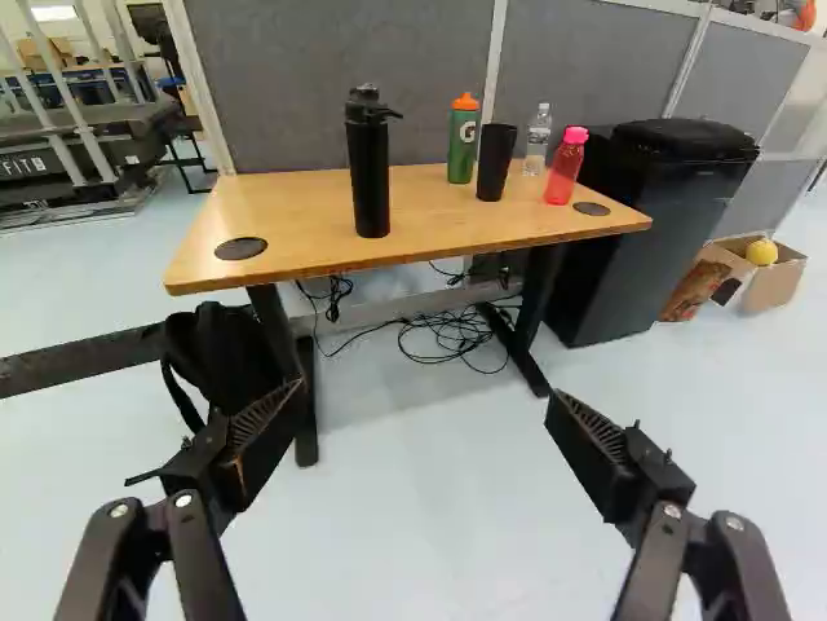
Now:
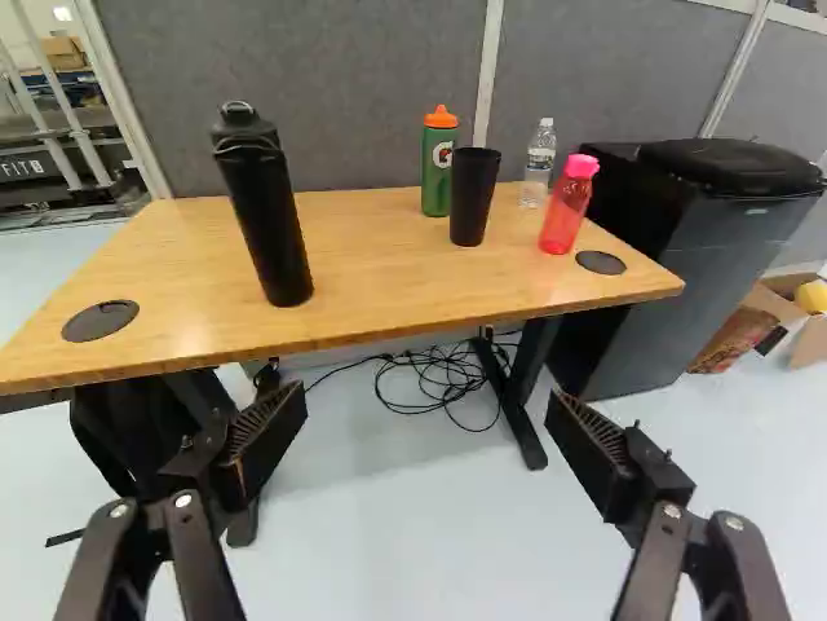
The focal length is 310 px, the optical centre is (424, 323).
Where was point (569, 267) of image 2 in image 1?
[568, 212]
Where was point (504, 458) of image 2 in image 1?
[514, 392]
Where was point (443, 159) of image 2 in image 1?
[468, 135]
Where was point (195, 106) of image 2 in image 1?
[261, 95]
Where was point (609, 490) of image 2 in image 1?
on the gripper
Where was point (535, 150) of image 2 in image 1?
[535, 129]
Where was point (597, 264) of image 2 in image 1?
[589, 210]
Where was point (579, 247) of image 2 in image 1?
[574, 200]
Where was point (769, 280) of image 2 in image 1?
[723, 241]
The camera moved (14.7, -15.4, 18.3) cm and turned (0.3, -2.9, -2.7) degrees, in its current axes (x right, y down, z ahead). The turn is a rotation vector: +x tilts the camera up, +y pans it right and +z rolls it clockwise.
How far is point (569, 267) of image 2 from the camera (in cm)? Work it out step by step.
In image 1: (568, 212)
Lens distortion: small
Corrected for the turn = (568, 212) rotated by (-0.3, 2.9, 2.7) degrees = (592, 218)
Shift in y = 218 - 267 = -49 px
Pixels from centre = 218 - 323 = -105 px
Depth = (focal length * move down - pixels from centre * move ahead) / shift = (310 * (-15.4) - (-105) * 18.3) / (-49) = (-4774 - (-1921.5)) / (-49) = -2852.5 / (-49) = 58.2 cm
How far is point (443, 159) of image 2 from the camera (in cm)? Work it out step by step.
In image 1: (468, 135)
Lens distortion: small
Corrected for the turn = (468, 135) rotated by (-0.3, 2.9, 2.7) degrees = (493, 138)
Shift in x = 493 - 443 = 50 px
Pixels from centre = 493 - 424 = 69 px
Depth = (focal length * move right - pixels from centre * move ahead) / shift = (310 * 14.7 - 69 * 18.3) / 50 = (4557 - 1262.7) / 50 = 3294.3 / 50 = 65.9 cm
